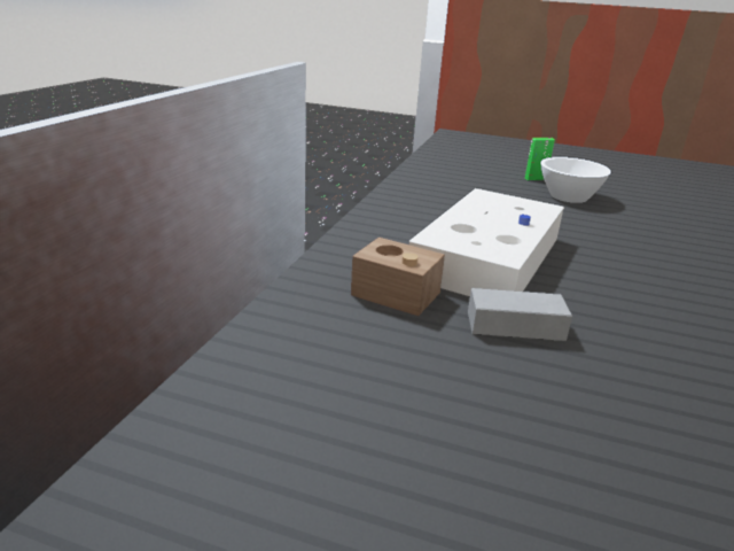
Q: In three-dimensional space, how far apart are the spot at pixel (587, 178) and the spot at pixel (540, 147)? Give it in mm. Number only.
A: 127
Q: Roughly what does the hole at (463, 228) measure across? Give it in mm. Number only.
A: 29
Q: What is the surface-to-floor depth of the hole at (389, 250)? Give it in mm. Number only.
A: 9
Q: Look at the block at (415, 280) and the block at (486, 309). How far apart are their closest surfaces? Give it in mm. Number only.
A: 36
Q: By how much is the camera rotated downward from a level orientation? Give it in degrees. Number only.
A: 27
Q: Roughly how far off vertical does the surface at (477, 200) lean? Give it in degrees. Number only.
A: 90
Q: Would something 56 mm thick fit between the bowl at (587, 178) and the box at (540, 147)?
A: nope
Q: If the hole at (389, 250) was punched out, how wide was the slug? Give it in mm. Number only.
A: 27
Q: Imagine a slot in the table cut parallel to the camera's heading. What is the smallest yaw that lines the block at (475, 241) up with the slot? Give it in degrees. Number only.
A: 27
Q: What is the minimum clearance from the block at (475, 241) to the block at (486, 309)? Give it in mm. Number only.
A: 15
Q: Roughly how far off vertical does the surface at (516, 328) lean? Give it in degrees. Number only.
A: 0
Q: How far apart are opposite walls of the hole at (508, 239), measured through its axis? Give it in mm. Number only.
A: 27
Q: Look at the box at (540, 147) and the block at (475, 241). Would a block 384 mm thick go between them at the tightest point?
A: nope
